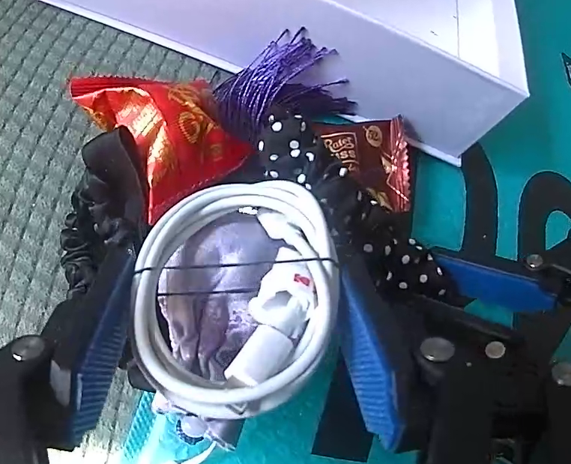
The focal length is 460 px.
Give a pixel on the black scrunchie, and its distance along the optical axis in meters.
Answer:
(98, 221), 0.172 meters

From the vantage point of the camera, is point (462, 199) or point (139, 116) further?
point (462, 199)

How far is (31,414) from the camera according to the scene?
0.210 feet

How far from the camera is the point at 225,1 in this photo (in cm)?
18.4

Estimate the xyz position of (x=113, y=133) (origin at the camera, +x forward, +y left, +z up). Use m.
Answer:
(0.164, 0.066, 0.036)

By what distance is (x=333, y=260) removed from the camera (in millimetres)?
119

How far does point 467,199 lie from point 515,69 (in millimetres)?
82

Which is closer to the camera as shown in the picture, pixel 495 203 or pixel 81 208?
pixel 81 208

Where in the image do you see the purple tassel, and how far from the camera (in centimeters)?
(278,86), 20.6 centimeters

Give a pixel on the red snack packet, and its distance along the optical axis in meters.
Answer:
[165,131], 0.168 meters

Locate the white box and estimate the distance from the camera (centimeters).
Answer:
(263, 11), 18.6 centimeters

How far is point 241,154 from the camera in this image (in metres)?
0.192

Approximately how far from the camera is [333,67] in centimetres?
20.9

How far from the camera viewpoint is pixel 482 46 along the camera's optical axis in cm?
25.0

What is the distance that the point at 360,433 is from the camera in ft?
0.637

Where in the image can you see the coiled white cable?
(233,311)

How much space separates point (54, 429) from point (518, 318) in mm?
251

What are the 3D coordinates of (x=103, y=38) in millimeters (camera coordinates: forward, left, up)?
(210, 95, 98)

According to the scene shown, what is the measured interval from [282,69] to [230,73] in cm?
3.7

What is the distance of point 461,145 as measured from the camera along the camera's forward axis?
0.782ft

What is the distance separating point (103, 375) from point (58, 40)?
0.189m

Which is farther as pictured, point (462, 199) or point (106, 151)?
point (462, 199)
